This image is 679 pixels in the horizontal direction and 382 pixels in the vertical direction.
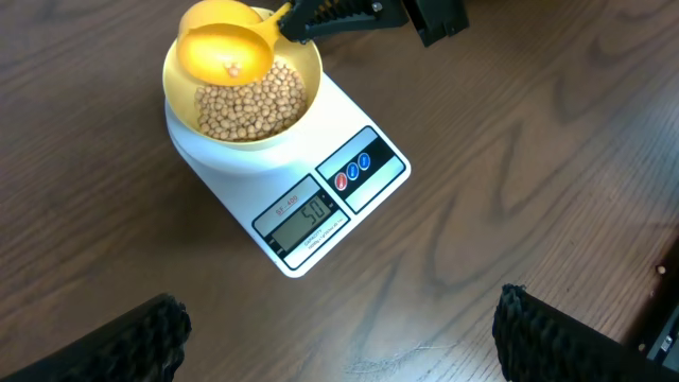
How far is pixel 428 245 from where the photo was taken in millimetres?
321

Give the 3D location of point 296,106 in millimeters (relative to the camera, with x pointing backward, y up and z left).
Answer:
(-292, 72, 39)

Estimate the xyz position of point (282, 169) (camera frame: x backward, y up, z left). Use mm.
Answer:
(-304, 20, 53)

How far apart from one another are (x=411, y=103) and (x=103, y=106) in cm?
30.6

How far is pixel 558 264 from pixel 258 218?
0.283 meters

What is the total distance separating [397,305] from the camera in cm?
30.3

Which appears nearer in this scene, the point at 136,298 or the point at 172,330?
the point at 172,330

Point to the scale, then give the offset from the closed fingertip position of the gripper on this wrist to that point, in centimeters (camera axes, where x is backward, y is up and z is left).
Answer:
(350, 111), offset (-23.2, 11.0, -0.8)

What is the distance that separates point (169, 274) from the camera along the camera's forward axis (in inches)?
11.58

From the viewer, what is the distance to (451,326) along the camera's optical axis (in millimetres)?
302

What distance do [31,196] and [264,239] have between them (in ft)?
0.703

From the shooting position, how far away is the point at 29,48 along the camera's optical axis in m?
0.342

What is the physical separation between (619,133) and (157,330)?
46.3 centimetres

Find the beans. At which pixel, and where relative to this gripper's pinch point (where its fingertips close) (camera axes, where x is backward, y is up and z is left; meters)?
[253, 106], offset (-0.189, 0.104, 0.073)

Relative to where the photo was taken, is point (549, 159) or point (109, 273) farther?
point (549, 159)

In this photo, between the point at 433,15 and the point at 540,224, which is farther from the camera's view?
the point at 540,224

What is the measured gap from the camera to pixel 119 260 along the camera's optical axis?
0.294 metres

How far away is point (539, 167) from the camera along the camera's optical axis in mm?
354

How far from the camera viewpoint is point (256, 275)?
0.300 meters
